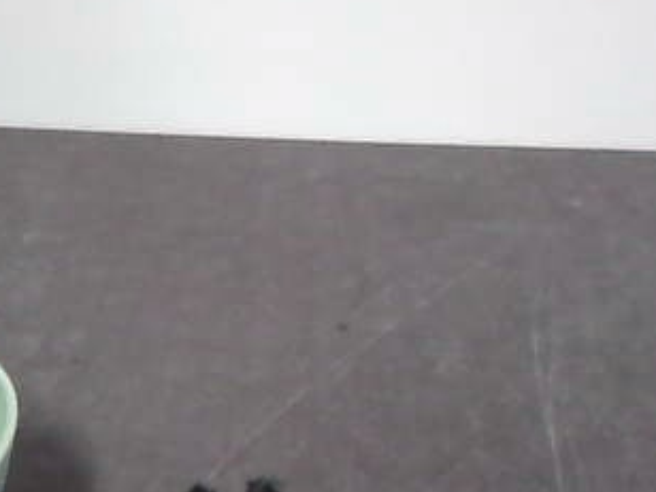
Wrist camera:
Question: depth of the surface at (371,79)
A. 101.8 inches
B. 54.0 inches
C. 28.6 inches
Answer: C

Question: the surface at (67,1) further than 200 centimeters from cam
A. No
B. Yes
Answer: A

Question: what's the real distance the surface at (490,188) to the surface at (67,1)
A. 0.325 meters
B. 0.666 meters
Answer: A

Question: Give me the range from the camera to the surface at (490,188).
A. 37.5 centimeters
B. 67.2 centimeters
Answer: B

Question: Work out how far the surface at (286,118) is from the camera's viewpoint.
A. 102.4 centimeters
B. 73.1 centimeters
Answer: B

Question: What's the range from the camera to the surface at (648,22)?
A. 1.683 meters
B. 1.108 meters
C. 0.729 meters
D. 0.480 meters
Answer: C

